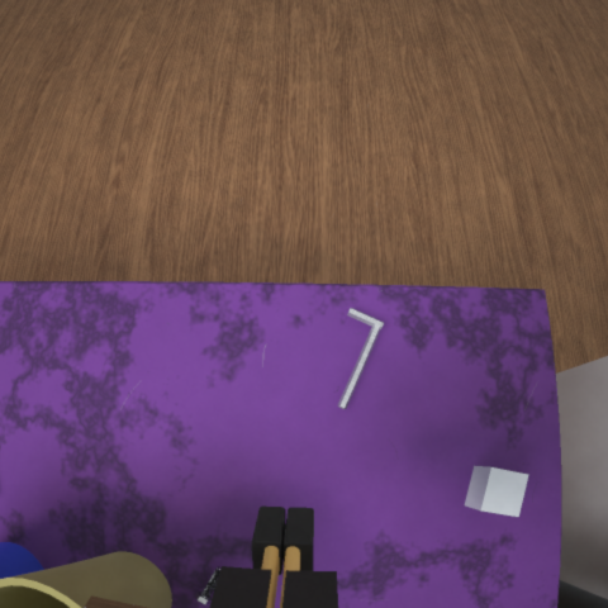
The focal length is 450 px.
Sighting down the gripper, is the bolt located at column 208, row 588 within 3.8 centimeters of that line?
No
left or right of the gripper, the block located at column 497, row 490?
Right
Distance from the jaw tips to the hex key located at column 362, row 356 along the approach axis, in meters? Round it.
0.10 meters
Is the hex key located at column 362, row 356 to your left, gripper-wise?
No
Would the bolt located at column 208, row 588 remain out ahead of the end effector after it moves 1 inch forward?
Yes
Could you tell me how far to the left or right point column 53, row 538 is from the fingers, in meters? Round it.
0.14 meters to the left
